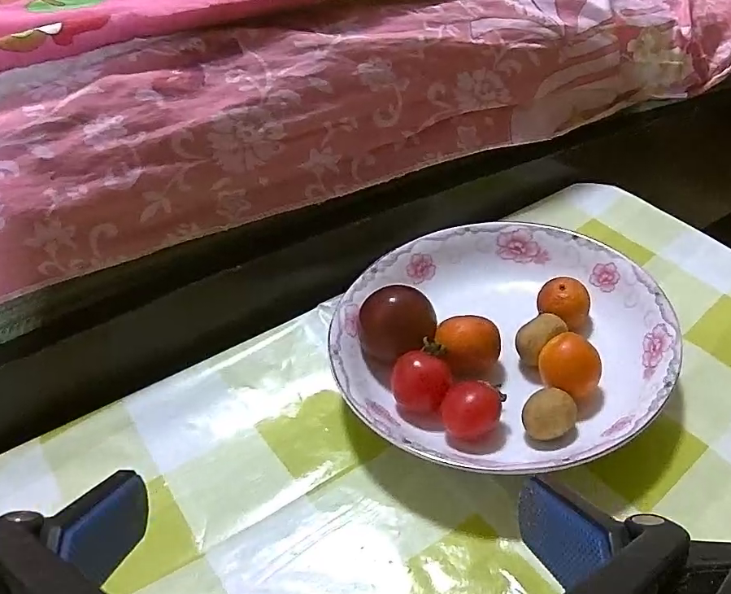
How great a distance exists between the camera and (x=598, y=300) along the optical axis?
1.118ft

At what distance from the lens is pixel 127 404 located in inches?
12.91

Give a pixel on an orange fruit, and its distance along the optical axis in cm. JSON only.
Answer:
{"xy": [467, 345], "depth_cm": 30.2}

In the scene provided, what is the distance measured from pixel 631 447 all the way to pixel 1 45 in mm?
407

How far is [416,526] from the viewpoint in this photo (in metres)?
0.260

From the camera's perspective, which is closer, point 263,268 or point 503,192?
point 263,268

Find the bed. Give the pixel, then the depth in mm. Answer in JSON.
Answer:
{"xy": [245, 98], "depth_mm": 331}

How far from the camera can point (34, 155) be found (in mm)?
292

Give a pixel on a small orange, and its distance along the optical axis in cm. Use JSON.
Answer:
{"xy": [564, 301], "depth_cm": 32.3}

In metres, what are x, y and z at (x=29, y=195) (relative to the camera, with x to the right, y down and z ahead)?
(-0.181, -0.058, 0.289)

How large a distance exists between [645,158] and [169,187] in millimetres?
409

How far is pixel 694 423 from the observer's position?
279 millimetres

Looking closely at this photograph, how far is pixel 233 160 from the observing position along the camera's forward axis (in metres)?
0.336

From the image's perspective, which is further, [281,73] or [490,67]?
[490,67]

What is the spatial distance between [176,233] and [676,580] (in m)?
0.310

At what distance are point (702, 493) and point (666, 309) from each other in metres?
0.100

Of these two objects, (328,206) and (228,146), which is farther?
(328,206)

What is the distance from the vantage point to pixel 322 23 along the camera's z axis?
1.182ft

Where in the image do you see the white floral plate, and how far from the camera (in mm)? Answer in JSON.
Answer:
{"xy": [657, 294], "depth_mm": 306}

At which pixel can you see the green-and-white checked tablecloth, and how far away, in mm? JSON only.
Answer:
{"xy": [327, 506], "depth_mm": 274}

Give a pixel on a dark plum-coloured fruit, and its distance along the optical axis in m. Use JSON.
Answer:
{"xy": [397, 323], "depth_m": 0.308}

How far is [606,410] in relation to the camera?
28.4cm

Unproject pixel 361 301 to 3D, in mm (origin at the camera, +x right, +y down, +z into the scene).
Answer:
(-2, 3, 350)
